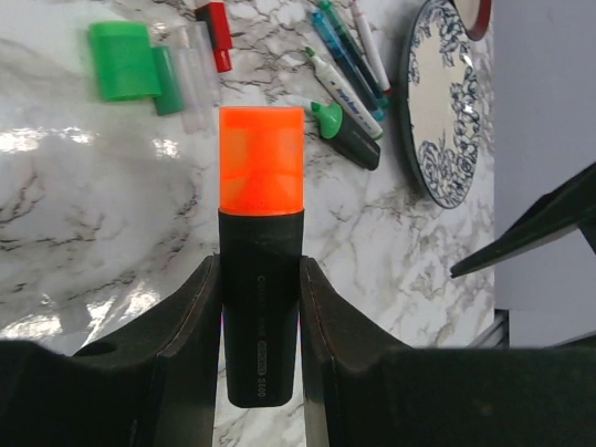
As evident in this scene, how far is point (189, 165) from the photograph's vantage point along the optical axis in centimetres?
22.0

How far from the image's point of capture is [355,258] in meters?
0.356

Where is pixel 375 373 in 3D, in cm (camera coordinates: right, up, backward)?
(0.7, -1.4, -4.0)

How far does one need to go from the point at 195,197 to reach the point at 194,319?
140 millimetres

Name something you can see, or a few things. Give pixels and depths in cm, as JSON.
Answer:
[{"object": "red cap", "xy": [218, 33], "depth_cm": 21.6}, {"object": "black highlighter", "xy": [259, 324], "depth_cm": 14.3}, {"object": "green cap", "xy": [125, 59], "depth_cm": 17.6}, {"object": "blue-patterned plate", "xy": [439, 97], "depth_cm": 48.0}]

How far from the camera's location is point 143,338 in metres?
0.079

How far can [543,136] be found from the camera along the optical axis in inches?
27.11

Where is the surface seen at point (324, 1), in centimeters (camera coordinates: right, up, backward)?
(1.9, 15.7, -30.2)

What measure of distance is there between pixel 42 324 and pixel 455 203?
0.424m

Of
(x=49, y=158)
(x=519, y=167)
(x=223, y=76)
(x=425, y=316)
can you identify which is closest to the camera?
(x=49, y=158)

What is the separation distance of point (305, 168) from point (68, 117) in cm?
16.2

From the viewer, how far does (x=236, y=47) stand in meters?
0.243

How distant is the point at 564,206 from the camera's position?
0.177 m

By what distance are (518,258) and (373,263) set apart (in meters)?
0.458

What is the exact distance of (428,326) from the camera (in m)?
0.487

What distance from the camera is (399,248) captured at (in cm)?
42.2

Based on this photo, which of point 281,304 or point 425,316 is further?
point 425,316

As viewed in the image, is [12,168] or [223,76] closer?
[12,168]
